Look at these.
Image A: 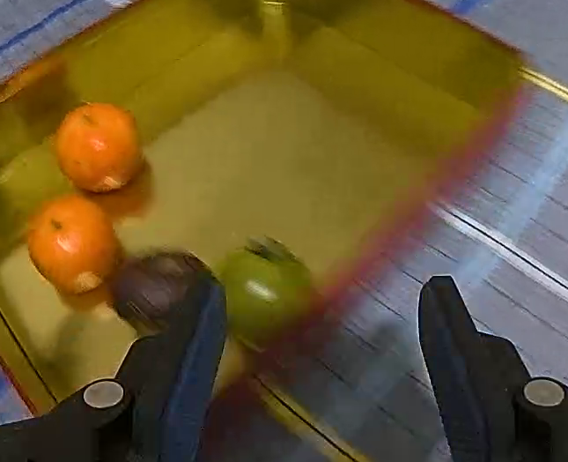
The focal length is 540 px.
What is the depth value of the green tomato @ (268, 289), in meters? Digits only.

0.178

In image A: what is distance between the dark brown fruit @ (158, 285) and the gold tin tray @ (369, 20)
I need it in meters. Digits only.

0.181

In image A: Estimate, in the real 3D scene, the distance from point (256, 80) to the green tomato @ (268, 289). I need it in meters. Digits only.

0.142

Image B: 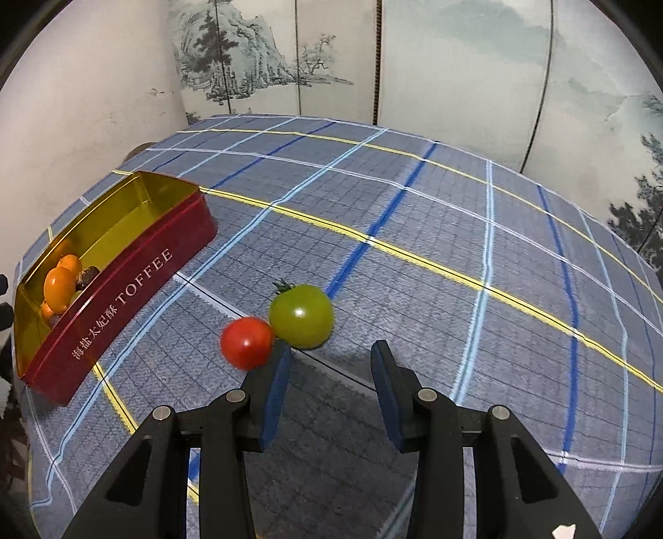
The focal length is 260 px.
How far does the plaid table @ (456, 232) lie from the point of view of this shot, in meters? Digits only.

0.219

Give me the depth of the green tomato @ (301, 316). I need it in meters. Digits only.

0.129

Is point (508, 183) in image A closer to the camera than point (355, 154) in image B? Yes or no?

Yes.

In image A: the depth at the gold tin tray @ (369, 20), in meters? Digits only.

0.273

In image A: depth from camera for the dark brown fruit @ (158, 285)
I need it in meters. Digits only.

0.188

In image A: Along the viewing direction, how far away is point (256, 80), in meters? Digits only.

0.280

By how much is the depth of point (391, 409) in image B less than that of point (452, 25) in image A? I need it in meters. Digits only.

0.158

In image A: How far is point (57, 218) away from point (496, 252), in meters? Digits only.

0.181

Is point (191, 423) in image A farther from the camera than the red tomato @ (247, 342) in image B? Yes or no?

No.

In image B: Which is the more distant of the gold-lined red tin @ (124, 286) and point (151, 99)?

point (151, 99)

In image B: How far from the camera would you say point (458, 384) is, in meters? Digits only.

0.130

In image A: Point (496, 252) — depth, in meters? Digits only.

0.218

